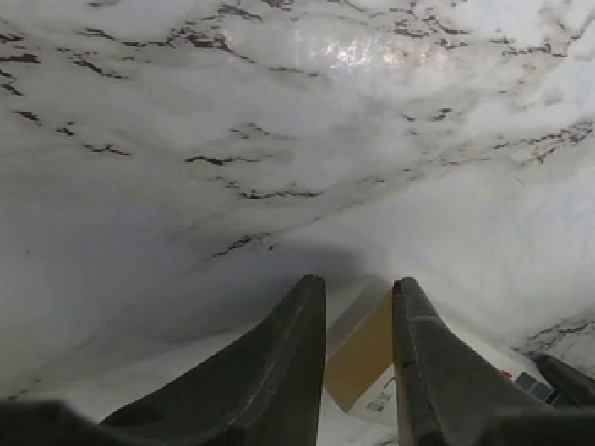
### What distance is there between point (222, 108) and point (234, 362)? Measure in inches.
About 1.8 inches

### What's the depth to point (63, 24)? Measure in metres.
About 0.103 metres

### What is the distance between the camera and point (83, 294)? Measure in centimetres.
About 13.1 centimetres

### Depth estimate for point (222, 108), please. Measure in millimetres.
About 120 millimetres

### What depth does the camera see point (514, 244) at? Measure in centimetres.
About 17.3 centimetres

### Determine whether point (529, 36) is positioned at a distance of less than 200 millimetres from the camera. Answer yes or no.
Yes

